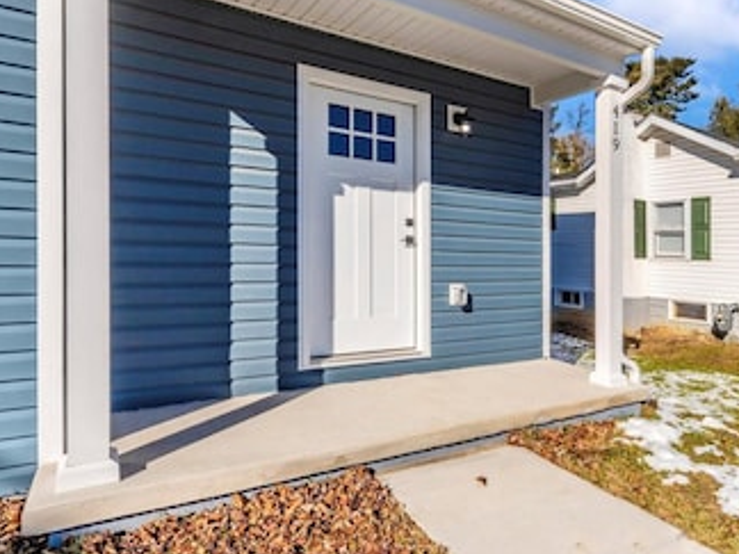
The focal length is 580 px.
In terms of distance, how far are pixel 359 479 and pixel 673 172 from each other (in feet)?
29.7

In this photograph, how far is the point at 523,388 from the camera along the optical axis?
4.04 meters

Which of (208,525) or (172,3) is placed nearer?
(208,525)

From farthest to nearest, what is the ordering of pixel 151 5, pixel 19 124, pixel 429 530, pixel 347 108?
pixel 347 108 > pixel 151 5 > pixel 19 124 > pixel 429 530

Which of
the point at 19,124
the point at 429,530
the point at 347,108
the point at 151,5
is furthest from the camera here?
the point at 347,108

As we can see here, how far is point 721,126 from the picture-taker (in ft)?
60.9

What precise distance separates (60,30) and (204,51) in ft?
3.47

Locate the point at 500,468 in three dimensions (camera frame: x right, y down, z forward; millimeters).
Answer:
(734, 1026, 3104)

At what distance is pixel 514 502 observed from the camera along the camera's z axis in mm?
2721

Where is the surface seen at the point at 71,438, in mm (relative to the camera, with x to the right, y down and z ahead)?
(-1124, 623, 2557)

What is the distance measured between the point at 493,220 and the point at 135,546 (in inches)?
134

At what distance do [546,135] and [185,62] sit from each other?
9.93 feet

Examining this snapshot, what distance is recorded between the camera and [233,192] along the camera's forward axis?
385cm

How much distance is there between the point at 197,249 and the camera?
3.77 metres

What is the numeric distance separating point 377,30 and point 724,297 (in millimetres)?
7704

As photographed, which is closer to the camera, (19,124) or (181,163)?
(19,124)

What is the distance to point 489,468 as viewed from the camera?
122 inches

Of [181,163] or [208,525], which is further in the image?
[181,163]

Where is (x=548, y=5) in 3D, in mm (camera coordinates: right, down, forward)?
(1149, -1724, 3434)

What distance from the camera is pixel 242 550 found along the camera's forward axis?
2.41 meters

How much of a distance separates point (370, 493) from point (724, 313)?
7.94 meters

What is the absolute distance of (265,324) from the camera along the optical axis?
396cm

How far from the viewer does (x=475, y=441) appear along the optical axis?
3316 mm
